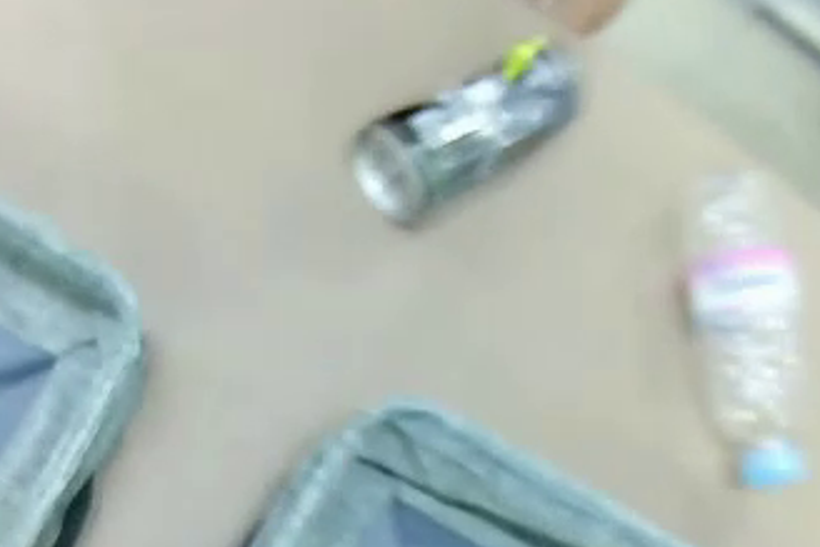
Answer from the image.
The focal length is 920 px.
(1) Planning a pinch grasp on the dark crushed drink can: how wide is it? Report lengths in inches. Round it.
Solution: 2
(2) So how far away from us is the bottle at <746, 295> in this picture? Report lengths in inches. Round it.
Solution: 18
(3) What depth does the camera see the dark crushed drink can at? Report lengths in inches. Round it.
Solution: 16
